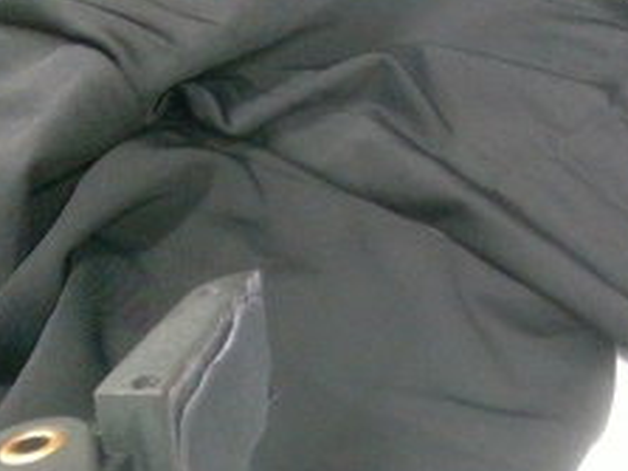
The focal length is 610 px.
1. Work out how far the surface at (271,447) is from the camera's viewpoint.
Its depth is about 0.155 m.
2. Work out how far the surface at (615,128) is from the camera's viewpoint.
Its depth is about 0.238 m.
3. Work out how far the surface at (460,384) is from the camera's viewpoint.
Its depth is about 0.172 m.
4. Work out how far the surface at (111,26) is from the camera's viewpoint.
Its depth is about 0.226 m.
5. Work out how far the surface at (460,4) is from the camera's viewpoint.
Its depth is about 0.268 m.
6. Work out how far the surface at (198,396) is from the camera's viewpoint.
Its depth is about 0.074 m.
